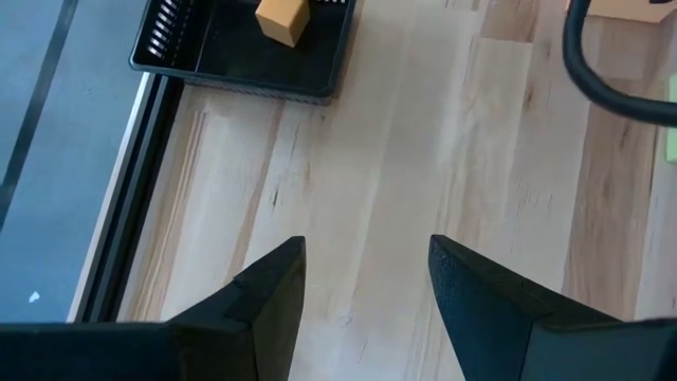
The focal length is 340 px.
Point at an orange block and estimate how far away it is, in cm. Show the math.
Pixel: (281, 17)
Opposite edges: (259, 23), (307, 23)
Size in the image = 307 − 259 = 48 px
Actual size ≈ 3.8 cm
Distance = focal length × actual size ÷ size in the image = 340 × 3.8 ÷ 48 = 26.9 cm
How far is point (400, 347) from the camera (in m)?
0.238
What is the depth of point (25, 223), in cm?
117.2
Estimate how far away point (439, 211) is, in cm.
24.7
